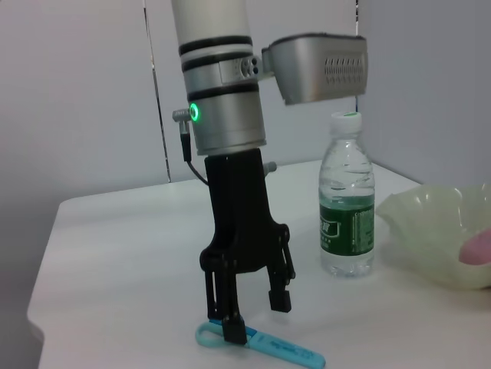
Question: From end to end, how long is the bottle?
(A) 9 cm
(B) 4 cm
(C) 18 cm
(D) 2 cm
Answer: C

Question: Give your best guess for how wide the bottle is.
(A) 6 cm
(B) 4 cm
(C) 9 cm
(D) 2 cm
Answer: A

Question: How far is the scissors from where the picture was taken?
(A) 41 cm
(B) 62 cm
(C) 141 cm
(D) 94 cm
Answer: A

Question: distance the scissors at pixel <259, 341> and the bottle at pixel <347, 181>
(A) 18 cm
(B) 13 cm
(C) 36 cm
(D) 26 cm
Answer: A

